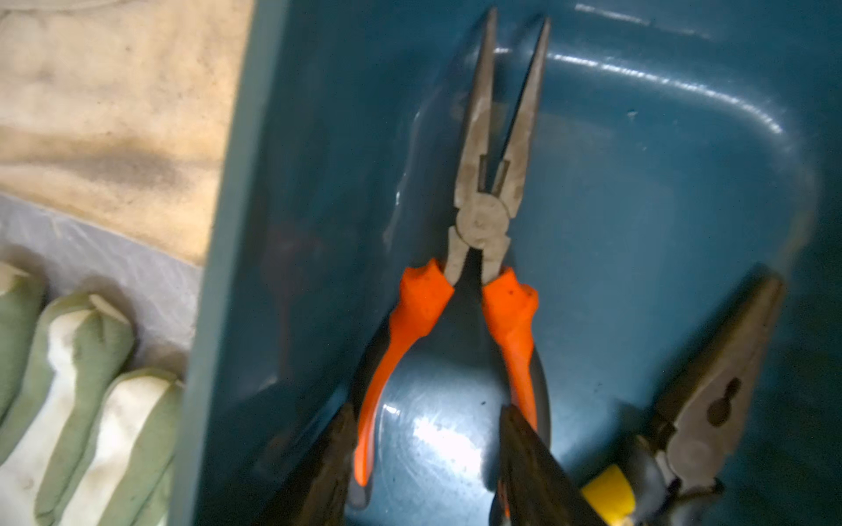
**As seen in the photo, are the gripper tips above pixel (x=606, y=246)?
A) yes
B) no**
B

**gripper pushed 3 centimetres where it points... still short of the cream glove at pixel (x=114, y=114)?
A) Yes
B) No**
A

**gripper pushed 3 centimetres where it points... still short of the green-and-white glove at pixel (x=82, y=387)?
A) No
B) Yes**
A

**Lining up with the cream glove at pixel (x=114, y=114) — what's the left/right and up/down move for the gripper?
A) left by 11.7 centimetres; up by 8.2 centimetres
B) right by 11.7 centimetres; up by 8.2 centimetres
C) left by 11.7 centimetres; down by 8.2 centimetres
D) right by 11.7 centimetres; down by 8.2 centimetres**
A

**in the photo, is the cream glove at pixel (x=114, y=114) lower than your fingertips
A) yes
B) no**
B

